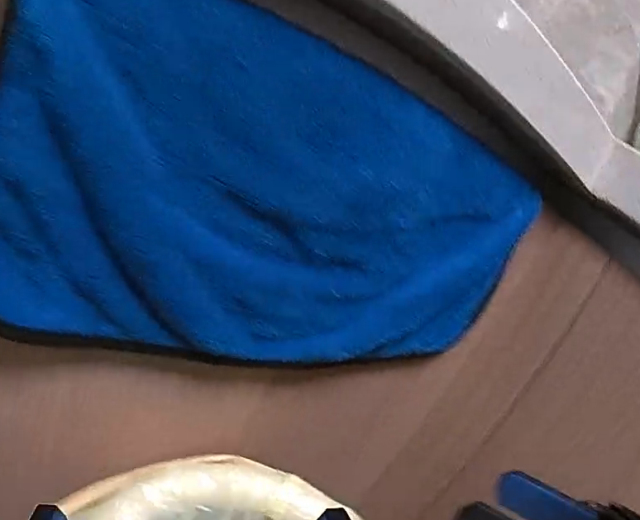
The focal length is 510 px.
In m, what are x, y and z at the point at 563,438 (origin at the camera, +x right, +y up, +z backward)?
(0.208, -0.129, -0.368)

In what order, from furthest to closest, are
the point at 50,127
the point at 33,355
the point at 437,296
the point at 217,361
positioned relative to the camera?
the point at 437,296 → the point at 217,361 → the point at 33,355 → the point at 50,127

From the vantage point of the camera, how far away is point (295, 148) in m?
0.231

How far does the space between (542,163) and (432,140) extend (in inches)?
5.39

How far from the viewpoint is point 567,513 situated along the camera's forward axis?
19.6cm

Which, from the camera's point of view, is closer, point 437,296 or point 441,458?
point 437,296

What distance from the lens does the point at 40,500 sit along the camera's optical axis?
252 millimetres

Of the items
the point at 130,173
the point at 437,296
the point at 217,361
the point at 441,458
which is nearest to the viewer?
the point at 130,173

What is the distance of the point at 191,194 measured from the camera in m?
0.211

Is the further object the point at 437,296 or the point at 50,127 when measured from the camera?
the point at 437,296

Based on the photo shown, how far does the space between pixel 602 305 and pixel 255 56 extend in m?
0.325

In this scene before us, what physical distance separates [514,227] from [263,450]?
24.9 cm

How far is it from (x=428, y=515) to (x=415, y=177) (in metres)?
0.328

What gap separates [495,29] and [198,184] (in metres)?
0.179

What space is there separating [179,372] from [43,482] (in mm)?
111

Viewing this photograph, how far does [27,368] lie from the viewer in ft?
0.696

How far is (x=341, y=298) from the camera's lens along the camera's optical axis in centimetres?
29.6

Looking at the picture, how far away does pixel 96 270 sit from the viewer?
0.201 metres

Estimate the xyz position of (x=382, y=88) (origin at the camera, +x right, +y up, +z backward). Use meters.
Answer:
(0.034, 0.086, -0.244)

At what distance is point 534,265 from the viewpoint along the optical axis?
0.419m

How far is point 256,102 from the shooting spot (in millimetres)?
209

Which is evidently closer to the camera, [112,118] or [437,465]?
[112,118]

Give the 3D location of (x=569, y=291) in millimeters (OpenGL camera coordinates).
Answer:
(212, -14, -394)
